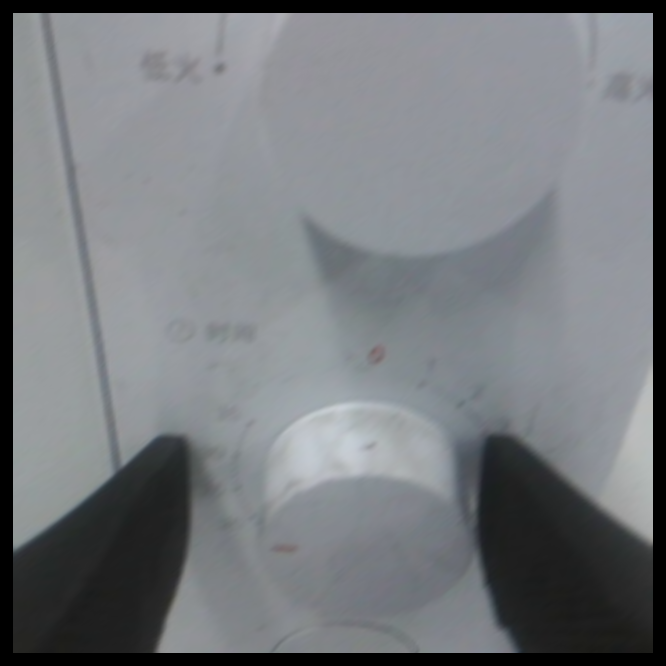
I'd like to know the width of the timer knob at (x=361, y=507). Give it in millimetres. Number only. 34
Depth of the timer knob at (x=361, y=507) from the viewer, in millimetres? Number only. 106
